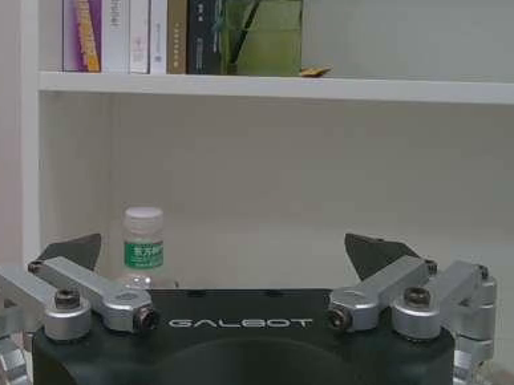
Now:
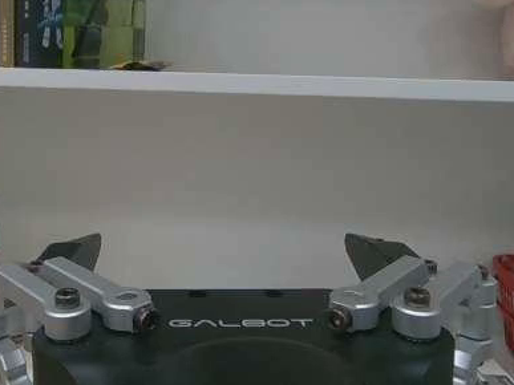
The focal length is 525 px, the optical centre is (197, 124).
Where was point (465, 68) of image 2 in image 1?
out of view
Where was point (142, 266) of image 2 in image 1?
[274, 279]
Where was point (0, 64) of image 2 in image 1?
[170, 70]
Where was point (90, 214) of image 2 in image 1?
[220, 225]
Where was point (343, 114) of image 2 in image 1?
[493, 122]
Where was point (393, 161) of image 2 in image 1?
out of view
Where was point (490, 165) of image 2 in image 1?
out of view
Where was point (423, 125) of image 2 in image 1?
out of view
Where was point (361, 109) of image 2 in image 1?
out of view
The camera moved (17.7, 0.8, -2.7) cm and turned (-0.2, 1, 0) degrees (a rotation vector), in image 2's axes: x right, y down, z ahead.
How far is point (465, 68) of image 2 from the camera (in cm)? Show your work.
Match in image 1: out of view, so can't triangulate
Depth by eye ≈ 69.0 cm
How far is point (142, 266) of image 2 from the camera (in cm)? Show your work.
Match in image 1: (274, 279)
Lens distortion: small
With the camera's turn undone = (274, 279) rotated by (0.2, -1, 0) degrees = (265, 277)
Shift in x = 265 − 142 = 123 px
Pixels from centre = 265 − 197 = 68 px
Depth = (focal length × move right − pixels from centre × move ahead) / shift = (525 × 17.7 − 68 × (-2.7)) / 123 = (9292.5 − (-183.6)) / 123 = 9476.1 / 123 = 77.0 cm
